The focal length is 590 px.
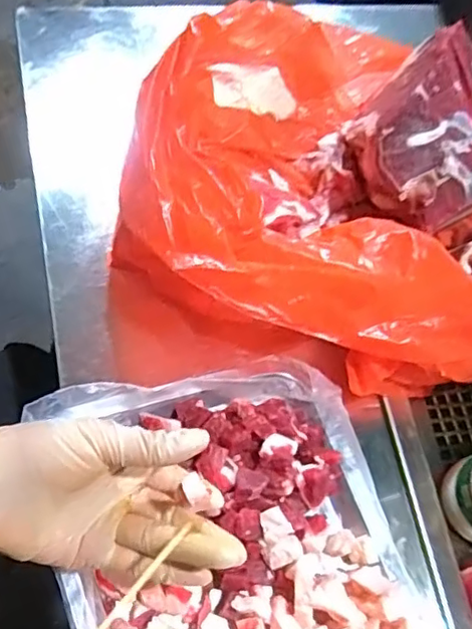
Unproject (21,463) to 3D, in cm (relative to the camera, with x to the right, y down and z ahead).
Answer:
(-9.6, 6.6, 24.4)

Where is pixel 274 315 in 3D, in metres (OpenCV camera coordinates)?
(0.022, 0.006, 0.398)

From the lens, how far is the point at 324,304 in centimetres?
39.1

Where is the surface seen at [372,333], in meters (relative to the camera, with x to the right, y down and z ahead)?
(0.082, 0.019, 0.403)

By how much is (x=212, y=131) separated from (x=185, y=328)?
17.0 centimetres

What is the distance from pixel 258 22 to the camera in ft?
1.585

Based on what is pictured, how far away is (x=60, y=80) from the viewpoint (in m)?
0.526

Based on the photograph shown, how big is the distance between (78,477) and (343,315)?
20.7cm

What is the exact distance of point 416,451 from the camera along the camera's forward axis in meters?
0.433

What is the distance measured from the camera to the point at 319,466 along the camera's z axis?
1.216 feet

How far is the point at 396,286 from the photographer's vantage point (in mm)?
393

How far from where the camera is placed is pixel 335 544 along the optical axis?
370mm

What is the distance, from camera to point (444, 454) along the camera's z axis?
46.1cm

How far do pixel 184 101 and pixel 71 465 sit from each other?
26.8 centimetres

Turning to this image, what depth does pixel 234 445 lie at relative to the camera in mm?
359
